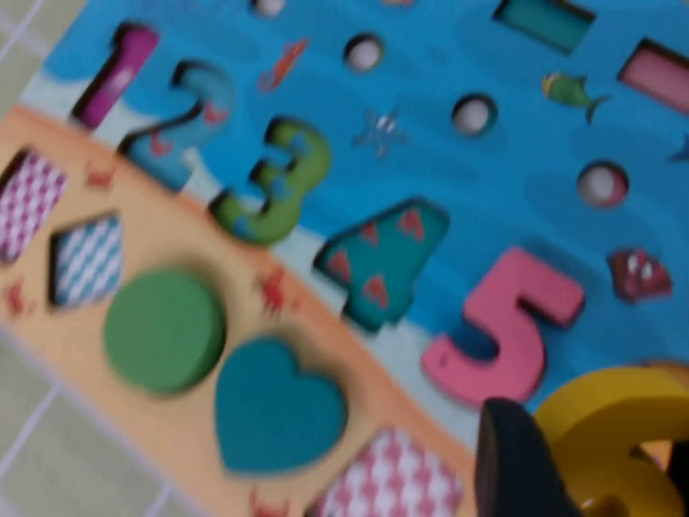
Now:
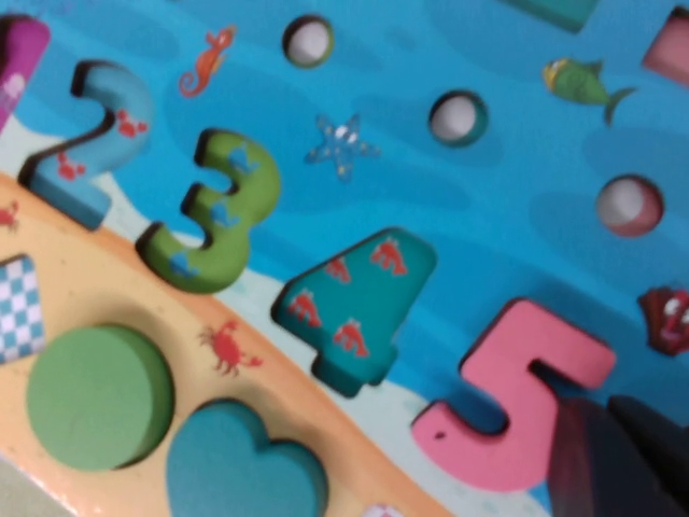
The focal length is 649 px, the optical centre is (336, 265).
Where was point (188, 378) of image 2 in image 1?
[239, 315]
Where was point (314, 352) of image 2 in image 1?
[345, 298]
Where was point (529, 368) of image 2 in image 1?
[516, 302]
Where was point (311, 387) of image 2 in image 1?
[339, 327]
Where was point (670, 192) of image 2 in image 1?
[636, 175]
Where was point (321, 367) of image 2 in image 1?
[349, 311]
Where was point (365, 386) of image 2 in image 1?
[384, 326]
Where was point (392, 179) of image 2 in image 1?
[417, 160]
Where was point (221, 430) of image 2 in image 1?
[264, 352]
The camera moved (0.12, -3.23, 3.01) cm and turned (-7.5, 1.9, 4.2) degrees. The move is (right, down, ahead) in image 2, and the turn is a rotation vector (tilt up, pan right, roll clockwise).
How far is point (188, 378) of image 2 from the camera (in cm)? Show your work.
Match in image 1: (239, 315)
Lens distortion: small
Corrected for the turn = (239, 315) rotated by (7.5, -1.9, -4.2) degrees = (218, 238)
Shift in y = 238 - 378 = -140 px
Pixels from centre = 238 - 265 = -27 px
Depth = (focal length · move down - pixels from centre · move ahead) / shift = (649 · (-3.23) - (-27) · 3.01) / (-140) = (-2096.27 - (-81.27)) / (-140) = -2015 / (-140) = 14.4 cm
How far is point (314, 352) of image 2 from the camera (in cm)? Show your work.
Match in image 1: (345, 298)
Lens distortion: small
Corrected for the turn = (345, 298) rotated by (7.5, -1.9, -4.2) degrees = (323, 213)
Shift in y = 213 - 352 = -139 px
Pixels from centre = 213 - 265 = -52 px
Depth = (focal length · move down - pixels from centre · move ahead) / shift = (649 · (-3.23) - (-52) · 3.01) / (-139) = (-2096.27 - (-156.52)) / (-139) = -1939.75 / (-139) = 14.0 cm
